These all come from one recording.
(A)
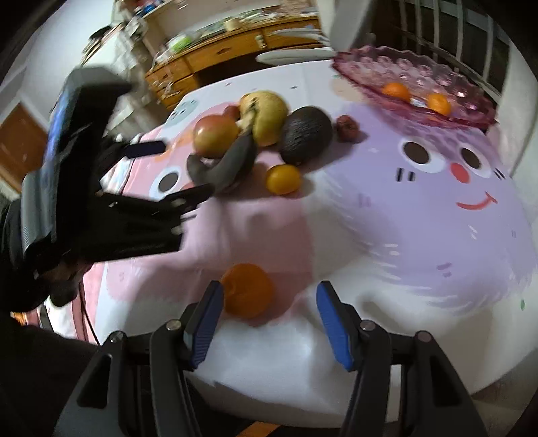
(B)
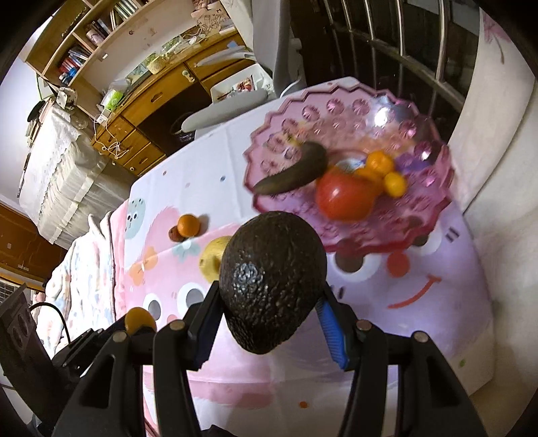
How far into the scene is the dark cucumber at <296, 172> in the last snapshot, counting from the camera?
Its depth is about 225 millimetres.
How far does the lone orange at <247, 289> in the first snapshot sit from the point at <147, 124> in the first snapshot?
Approximately 1589 millimetres.
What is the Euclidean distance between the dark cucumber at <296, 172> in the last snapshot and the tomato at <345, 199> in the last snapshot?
Just about 65 millimetres.
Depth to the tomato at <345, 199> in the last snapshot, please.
I'd say 192 millimetres.
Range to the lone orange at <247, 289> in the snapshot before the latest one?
Depth: 153 millimetres.
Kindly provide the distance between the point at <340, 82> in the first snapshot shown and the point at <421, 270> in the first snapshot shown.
It comes to 358 millimetres.
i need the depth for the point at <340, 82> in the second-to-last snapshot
It's roughly 303 millimetres from the lens.
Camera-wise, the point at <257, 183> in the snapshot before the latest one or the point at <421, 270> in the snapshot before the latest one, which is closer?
That's the point at <421, 270> in the snapshot before the latest one.
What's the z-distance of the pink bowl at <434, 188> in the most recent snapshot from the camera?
About 180 millimetres from the camera.
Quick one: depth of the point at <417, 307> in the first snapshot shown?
It's about 135 millimetres away.
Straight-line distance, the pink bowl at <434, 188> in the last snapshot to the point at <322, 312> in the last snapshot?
Around 207 millimetres.
